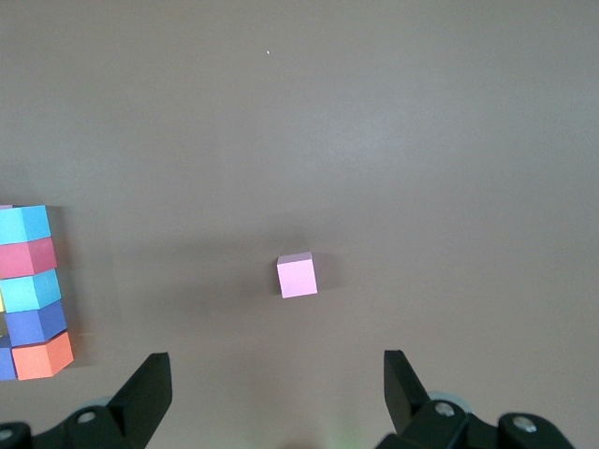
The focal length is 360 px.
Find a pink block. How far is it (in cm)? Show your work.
Position in the image: (296, 267)
Edges: (293, 255), (299, 295)
Size in pixels = sqrt((299 - 293)^2 + (295 - 255)^2) = 40 px
Real size ≈ 6.9 cm
Distance = focal length * real size / size in pixels = 360 * 6.9 / 40 = 62.1 cm
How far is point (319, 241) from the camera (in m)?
0.665
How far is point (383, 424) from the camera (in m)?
0.710
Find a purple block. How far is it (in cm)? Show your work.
Position in the image: (32, 326)
Edges: (33, 310), (41, 341)
Size in pixels = sqrt((41 - 33)^2 + (341 - 310)^2) = 32 px
Real size ≈ 5.7 cm
Distance = focal length * real size / size in pixels = 360 * 5.7 / 32 = 64.1 cm
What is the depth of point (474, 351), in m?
0.687
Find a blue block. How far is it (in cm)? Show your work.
Position in the image: (34, 292)
Edges: (27, 276), (34, 308)
Size in pixels = sqrt((34 - 27)^2 + (308 - 276)^2) = 33 px
Real size ≈ 5.8 cm
Distance = focal length * real size / size in pixels = 360 * 5.8 / 33 = 63.3 cm
